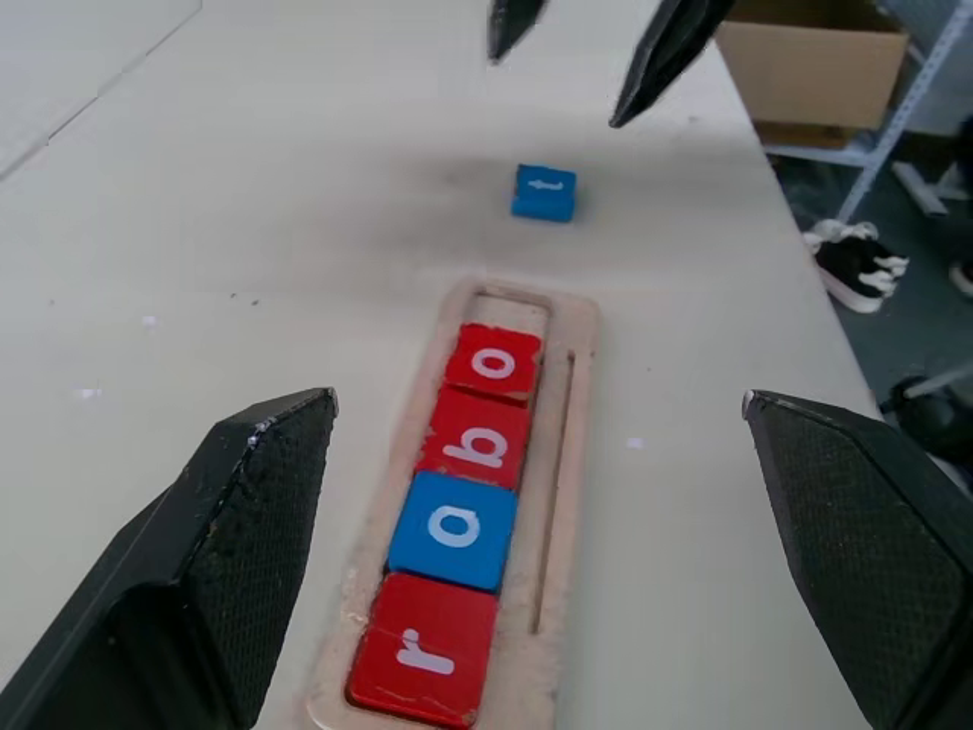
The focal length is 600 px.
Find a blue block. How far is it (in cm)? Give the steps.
Position in the image: (453, 528)
Edge pixels: (399, 518), (508, 543)
Apparent size = sqrt((508 - 399)^2 + (543 - 518)^2) = 112 px
Physical size ≈ 3.2 cm
Distance from the camera = focal length * physical size / apparent size = 600 * 3.2 / 112 = 17.1 cm
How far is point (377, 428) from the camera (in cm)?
20.7
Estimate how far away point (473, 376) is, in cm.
21.0
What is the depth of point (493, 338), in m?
0.223
